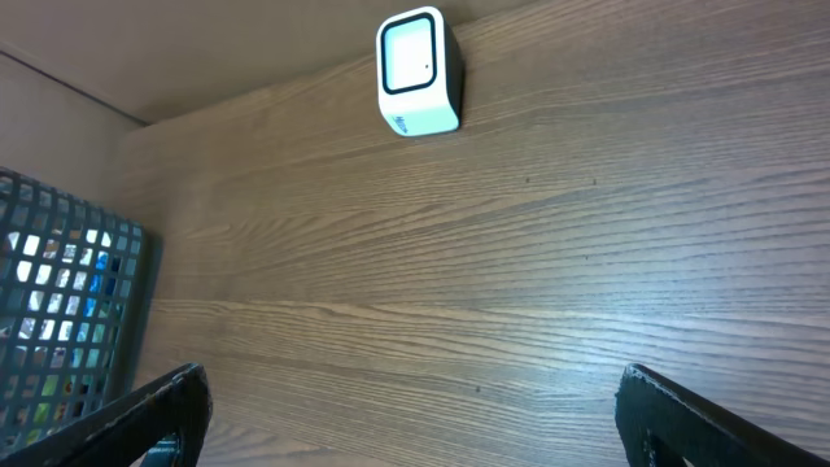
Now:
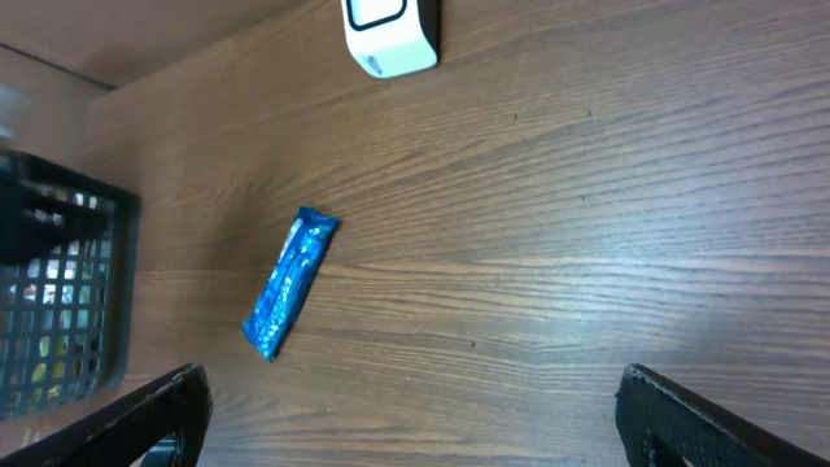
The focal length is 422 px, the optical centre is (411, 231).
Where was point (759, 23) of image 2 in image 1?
[742, 118]
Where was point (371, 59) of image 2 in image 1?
[399, 119]
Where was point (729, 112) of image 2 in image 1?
[718, 190]
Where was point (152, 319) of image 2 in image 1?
[157, 346]
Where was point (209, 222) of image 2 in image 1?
[227, 255]
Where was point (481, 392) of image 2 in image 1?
[483, 437]
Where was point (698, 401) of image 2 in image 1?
on the gripper
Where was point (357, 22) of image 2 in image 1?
[390, 87]
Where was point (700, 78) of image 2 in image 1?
[693, 159]
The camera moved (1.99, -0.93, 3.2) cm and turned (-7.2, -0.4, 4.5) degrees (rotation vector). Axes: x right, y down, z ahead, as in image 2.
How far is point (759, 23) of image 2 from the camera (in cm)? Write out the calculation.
Same point in image 1: (742, 118)
Lens distortion: small
With the camera's turn undone = (742, 118) rotated by (7.2, 0.4, -4.5) degrees = (750, 30)
Disparity in x = 750 − 759 = -9 px, too small to triangulate
Depth ≈ 31.7 cm
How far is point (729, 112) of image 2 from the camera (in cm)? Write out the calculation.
Same point in image 1: (718, 190)
Lens distortion: small
With the camera's turn undone = (718, 190) rotated by (7.2, 0.4, -4.5) degrees = (724, 110)
Disparity in x = 724 − 729 = -5 px, too small to triangulate
Depth ≈ 31.8 cm
